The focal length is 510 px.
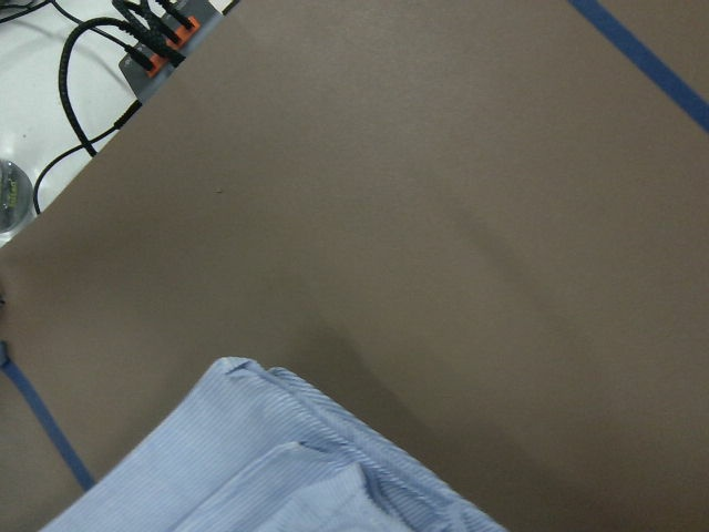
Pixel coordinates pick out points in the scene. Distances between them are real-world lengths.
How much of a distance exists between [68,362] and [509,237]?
28.4 cm

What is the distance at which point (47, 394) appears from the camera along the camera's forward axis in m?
0.332

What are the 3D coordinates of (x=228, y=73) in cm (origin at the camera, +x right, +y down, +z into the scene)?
(-7.8, -11.7, 31.3)

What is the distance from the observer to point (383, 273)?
0.287 metres

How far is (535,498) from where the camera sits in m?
0.261

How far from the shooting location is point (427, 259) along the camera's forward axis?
282 mm

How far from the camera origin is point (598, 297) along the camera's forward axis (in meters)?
0.260

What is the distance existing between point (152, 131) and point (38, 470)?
232 millimetres

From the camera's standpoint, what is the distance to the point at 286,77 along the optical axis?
30.5 centimetres

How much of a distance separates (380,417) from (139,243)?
0.183 metres

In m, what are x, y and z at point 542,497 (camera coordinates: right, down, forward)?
(0.095, 0.118, 0.260)

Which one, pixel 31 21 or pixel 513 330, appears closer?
pixel 513 330

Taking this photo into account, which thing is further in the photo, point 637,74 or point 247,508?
point 247,508

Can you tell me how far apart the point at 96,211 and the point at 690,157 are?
34.3 cm

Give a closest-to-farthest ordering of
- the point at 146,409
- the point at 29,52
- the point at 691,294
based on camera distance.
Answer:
1. the point at 691,294
2. the point at 146,409
3. the point at 29,52

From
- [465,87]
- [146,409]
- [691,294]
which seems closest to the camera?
[691,294]

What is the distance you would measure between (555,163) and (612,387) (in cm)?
11.8

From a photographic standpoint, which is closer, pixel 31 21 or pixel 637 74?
pixel 637 74

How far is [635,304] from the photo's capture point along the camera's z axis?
0.840 feet

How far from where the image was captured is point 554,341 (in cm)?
26.3

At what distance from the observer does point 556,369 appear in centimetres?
26.2

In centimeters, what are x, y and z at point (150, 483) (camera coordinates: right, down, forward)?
(-12.1, 12.9, 30.1)

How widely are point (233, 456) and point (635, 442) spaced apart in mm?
212
